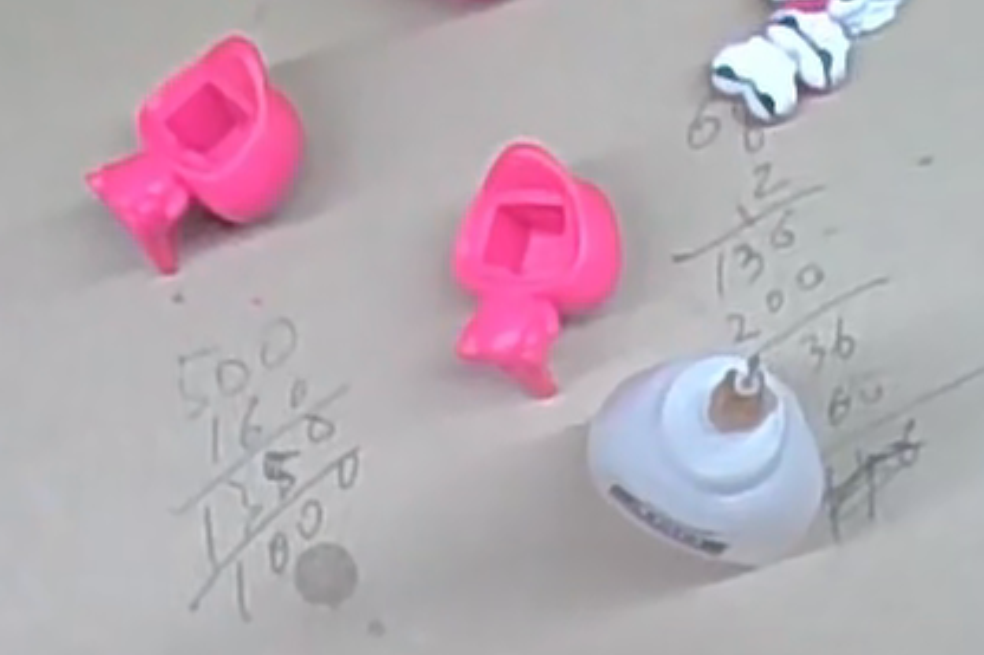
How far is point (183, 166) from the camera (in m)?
0.265
